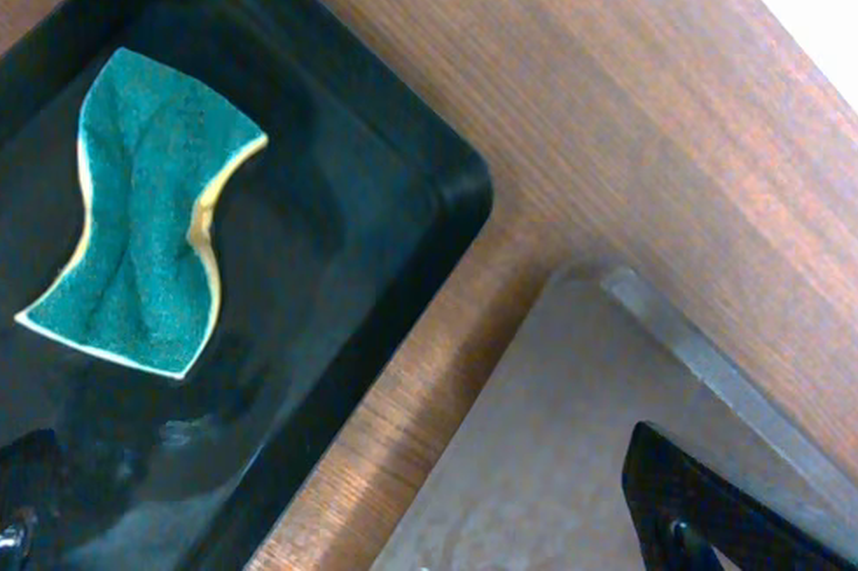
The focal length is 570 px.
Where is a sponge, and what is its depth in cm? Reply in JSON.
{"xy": [128, 308], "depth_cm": 21.6}
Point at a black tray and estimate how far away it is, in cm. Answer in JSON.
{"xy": [353, 210], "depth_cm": 28.2}
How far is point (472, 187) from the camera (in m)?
0.271
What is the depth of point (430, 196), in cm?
29.5
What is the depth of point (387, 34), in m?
0.303
